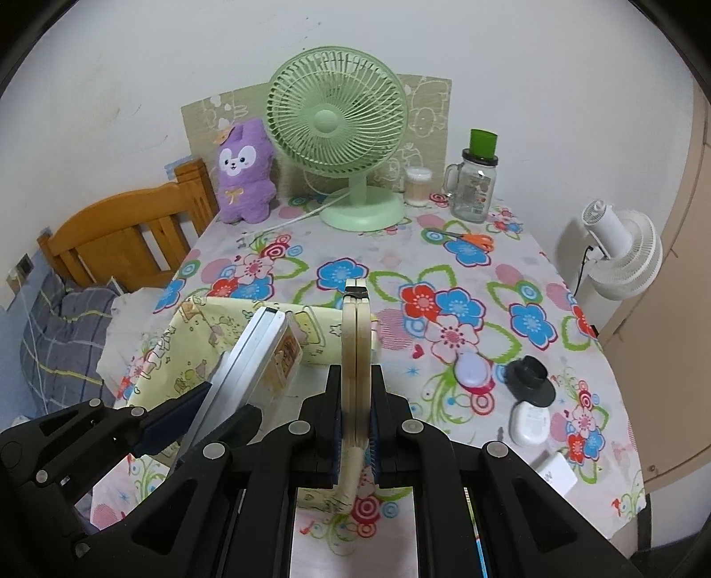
### I need the actual distance from the cream bear-shaped compact at (355, 355) to point (248, 388), not the on-screen one.
Options: 0.127 m | 0.066 m
0.066 m

### What's the depth to the cream bear-shaped compact at (355, 355)?
Options: 0.086 m | 0.052 m | 0.019 m | 0.031 m
0.086 m

### How far back from the lens is point (248, 388)?
Options: 0.069 m | 0.022 m | 0.120 m | 0.039 m
0.120 m

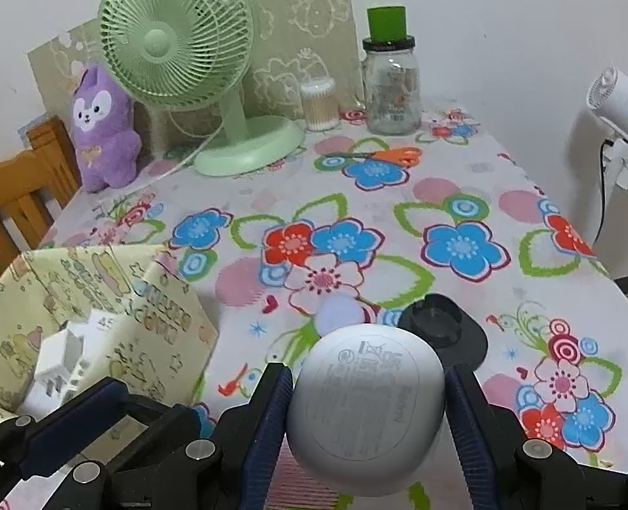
### I need the actual distance from the box at (159, 322) to point (281, 301), not the on-screen one.
Options: 0.238 m | 0.059 m | 0.119 m | 0.029 m
0.119 m

### What's the depth to the white oval case at (367, 412)?
Options: 0.048 m | 0.070 m | 0.100 m
0.100 m

### How far back from the lens is the box at (159, 322)?
Options: 0.452 m | 0.238 m | 0.126 m | 0.858 m
0.238 m

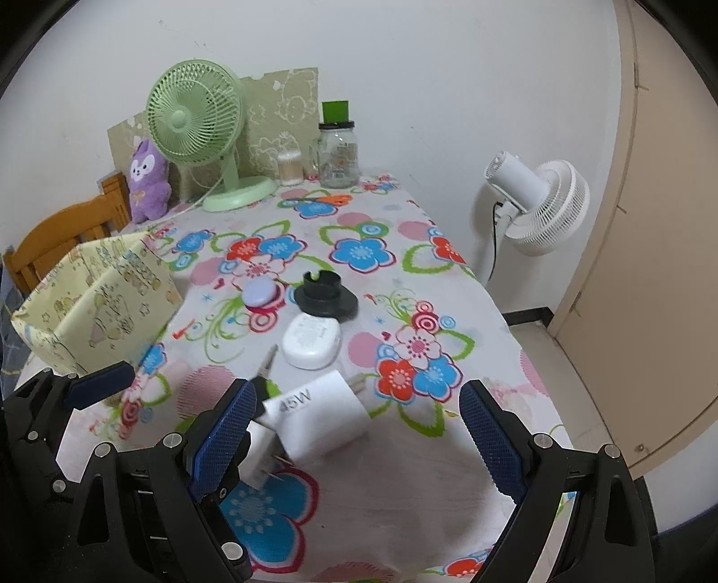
### I need the actual distance from point (360, 86) to point (284, 288), not the on-screen one.
Options: 0.543 m | 1.050 m | 2.029 m
0.543 m

### What's the depth to point (284, 288)?
Options: 0.568 m | 0.289 m
0.289 m

### How far back from the lens is the lilac disc at (260, 292)?
Options: 0.583 m | 0.128 m | 0.273 m | 0.060 m
0.273 m

